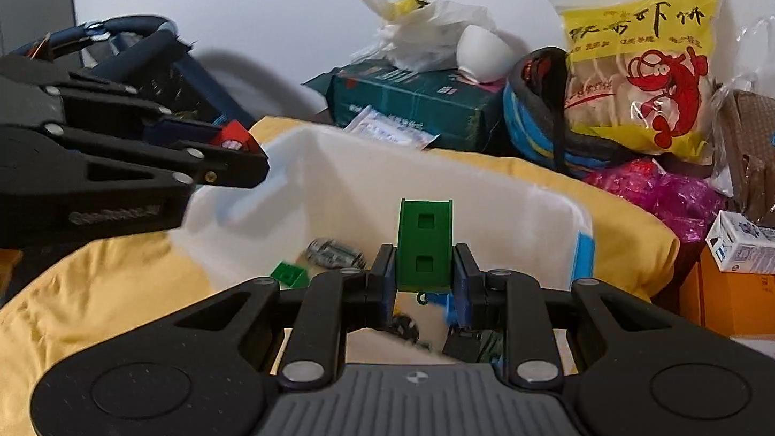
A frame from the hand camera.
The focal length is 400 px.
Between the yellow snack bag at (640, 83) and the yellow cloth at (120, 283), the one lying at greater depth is the yellow snack bag.
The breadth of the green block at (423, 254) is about 0.020 m.
